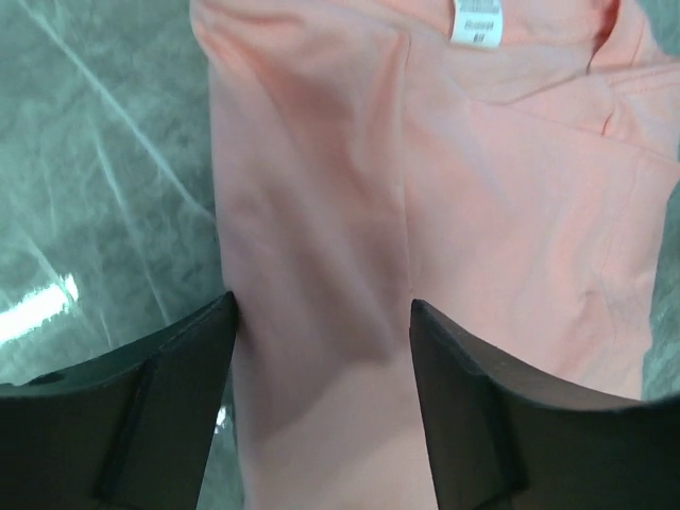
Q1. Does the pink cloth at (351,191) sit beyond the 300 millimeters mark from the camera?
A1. no

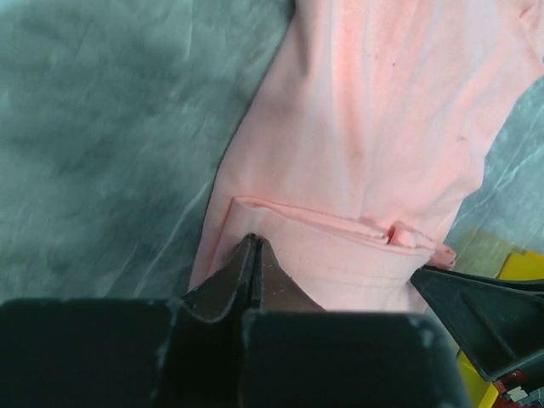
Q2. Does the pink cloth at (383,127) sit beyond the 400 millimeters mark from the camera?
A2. no

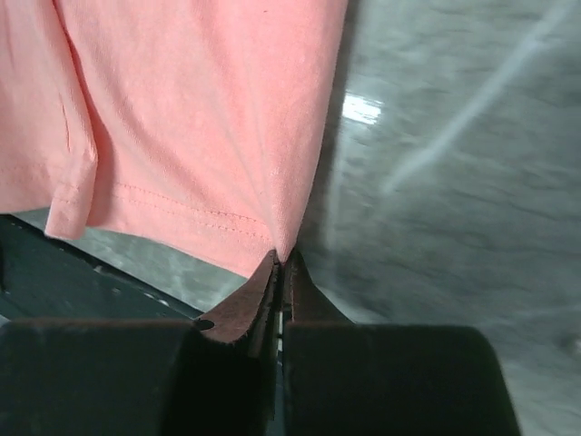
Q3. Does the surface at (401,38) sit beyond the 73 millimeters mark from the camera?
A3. yes

